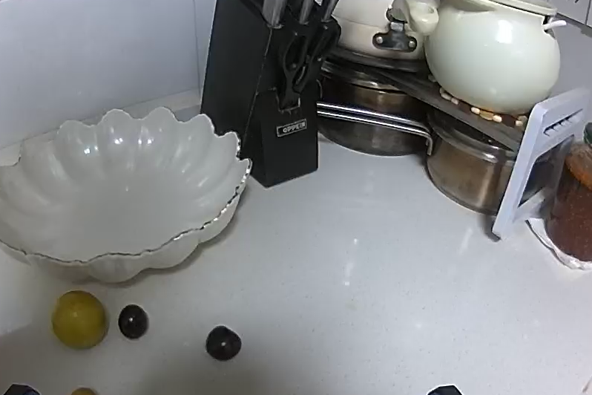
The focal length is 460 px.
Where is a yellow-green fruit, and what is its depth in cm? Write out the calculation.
Pixel: (79, 318)
Opposite edges: (80, 290), (80, 348)
Span in pixels = 348 - 290 = 58 px
Real span ≈ 4.8 cm
Depth = focal length × real span / span in pixels = 460 × 4.8 / 58 = 38.1 cm
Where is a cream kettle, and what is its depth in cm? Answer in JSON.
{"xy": [492, 50], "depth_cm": 36.2}
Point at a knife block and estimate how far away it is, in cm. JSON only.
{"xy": [240, 96], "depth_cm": 49.8}
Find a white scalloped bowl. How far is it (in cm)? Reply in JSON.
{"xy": [108, 200], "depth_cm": 52.0}
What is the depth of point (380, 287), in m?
0.42
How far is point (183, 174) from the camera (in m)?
0.54
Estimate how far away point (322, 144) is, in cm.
62.1
